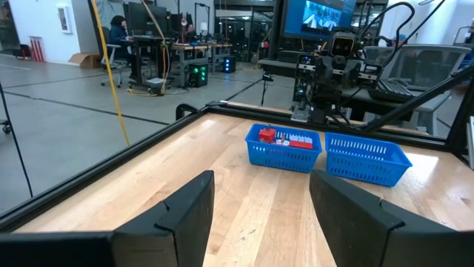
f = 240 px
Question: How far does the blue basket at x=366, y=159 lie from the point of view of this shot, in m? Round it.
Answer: roughly 0.43 m

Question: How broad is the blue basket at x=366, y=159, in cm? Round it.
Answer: roughly 14 cm

